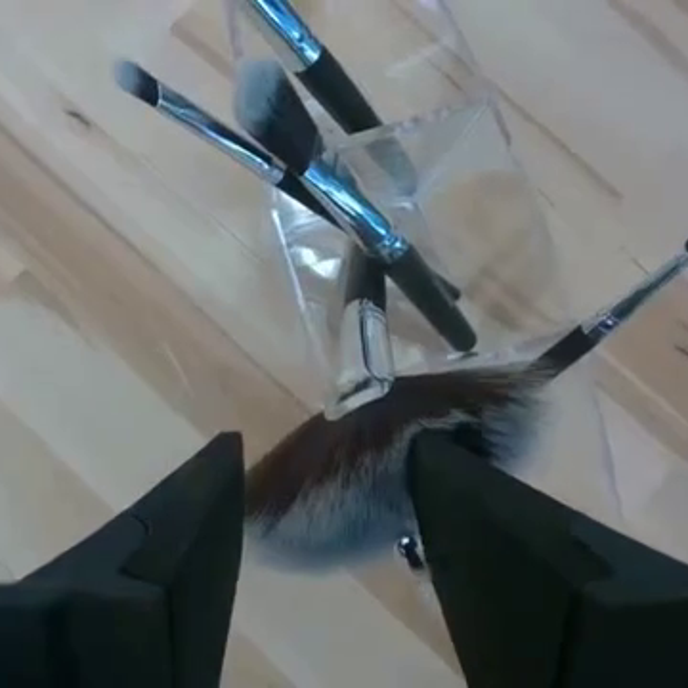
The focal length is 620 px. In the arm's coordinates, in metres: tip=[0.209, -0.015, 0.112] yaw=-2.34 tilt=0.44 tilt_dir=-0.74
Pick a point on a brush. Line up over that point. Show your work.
Brush: pixel (270, 111)
Where the gripper would land: (301, 422)
Gap right in the picture: about -0.011 m
Gap up in the picture: about 0.073 m
Picture right, in the arm's axes = (cos(yaw), sin(yaw)) = (cos(-2.34), sin(-2.34)) = (-0.696, -0.718)
Picture up, in the arm's axes = (-sin(yaw), cos(yaw)) = (0.718, -0.696)
Move = gap right * picture right + gap up * picture up = -0.011 * (-0.696, -0.718) + 0.073 * (0.718, -0.696) = (0.060, -0.043) m
Target = tip + move = (0.209, -0.015) + (0.060, -0.043) = (0.269, -0.058) m
Length of the move = sqrt(0.060^2 + (-0.043)^2) = 0.074 m
Lined up already (within 0.02 m)? 0.074 >= 0.02, so no
